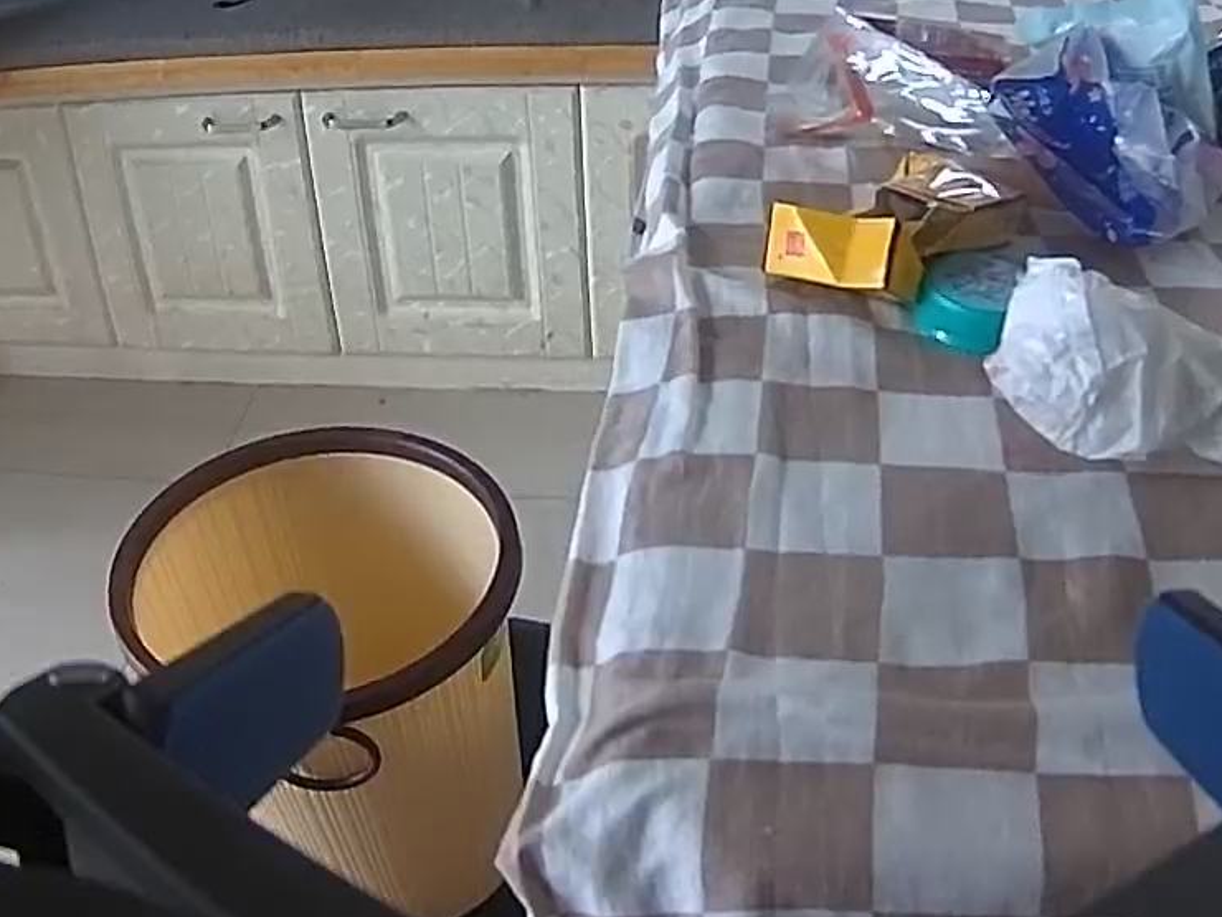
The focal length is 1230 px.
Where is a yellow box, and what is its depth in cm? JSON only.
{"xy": [809, 245], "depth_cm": 44.5}
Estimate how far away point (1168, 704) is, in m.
0.122
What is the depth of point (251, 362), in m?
1.624
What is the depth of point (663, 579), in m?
0.329
